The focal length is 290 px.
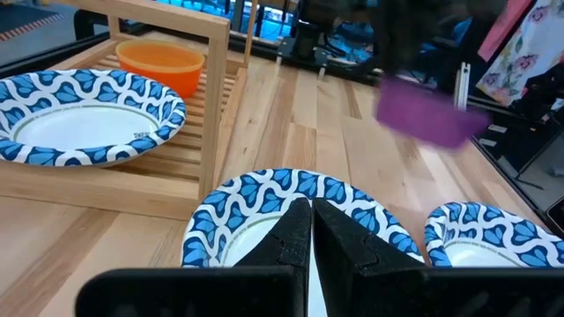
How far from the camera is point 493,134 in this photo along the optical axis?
2.545ft

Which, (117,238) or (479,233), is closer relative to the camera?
(117,238)

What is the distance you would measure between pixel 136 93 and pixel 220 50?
23.2cm

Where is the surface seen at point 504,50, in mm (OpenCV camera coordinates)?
(2594, -1314, 3331)

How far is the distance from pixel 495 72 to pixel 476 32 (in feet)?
11.642

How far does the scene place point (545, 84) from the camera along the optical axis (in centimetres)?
70.6

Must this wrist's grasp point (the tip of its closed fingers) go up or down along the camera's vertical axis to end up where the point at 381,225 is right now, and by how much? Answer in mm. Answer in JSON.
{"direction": "down", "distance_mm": 37}

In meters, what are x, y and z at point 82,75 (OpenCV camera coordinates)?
(-0.238, -0.102, 0.332)

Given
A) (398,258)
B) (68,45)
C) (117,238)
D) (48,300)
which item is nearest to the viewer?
(398,258)

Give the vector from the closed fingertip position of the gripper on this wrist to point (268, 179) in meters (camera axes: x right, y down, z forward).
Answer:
(-0.025, -0.003, 0.153)

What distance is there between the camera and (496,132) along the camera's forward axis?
2.539ft

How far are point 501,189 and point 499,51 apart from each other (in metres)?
3.885

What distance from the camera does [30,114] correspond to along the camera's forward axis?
0.979ft

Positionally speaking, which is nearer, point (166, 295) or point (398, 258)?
point (166, 295)

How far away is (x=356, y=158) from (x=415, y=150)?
0.466ft

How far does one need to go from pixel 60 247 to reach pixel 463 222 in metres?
0.364

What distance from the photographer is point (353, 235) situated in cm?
7.3

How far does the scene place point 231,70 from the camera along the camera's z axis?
555 millimetres

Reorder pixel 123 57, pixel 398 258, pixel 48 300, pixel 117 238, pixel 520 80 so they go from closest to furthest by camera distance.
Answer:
pixel 398 258, pixel 48 300, pixel 117 238, pixel 123 57, pixel 520 80

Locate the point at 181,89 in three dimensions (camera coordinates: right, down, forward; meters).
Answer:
(-0.146, -0.103, 0.404)

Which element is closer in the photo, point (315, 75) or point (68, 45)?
point (68, 45)

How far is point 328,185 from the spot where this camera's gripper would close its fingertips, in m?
0.168

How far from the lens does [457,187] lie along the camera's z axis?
42.2cm

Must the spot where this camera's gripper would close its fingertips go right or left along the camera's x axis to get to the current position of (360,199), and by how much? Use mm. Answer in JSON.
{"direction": "right", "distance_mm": 61}

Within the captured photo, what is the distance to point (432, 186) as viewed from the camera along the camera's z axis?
407 millimetres

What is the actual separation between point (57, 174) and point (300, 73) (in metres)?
0.556

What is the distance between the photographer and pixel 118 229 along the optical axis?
0.234m
